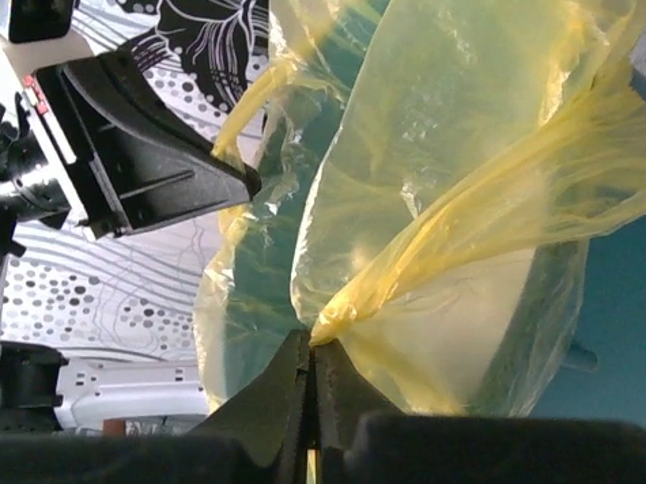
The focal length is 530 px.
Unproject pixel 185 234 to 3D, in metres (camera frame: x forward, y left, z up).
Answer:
(0.888, 0.232, 0.012)

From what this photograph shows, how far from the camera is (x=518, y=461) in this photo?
32 mm

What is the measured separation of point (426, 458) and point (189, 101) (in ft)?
2.791

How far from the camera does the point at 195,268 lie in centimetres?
91.5

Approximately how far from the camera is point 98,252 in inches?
33.12

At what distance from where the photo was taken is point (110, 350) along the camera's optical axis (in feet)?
2.966

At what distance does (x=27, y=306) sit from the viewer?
2.709ft

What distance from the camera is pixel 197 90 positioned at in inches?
32.39

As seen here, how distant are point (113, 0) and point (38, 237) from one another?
0.363 meters

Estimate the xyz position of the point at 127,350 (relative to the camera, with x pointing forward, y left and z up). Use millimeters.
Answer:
(917, 347, -191)

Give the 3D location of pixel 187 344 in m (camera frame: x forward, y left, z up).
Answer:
(0.957, 0.250, -0.189)

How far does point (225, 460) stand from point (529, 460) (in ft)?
0.068

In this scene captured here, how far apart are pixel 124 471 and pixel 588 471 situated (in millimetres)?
29

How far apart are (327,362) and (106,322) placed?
86.4cm

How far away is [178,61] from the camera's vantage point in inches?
31.39

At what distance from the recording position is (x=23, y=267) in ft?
2.638

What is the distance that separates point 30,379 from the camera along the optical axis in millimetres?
534
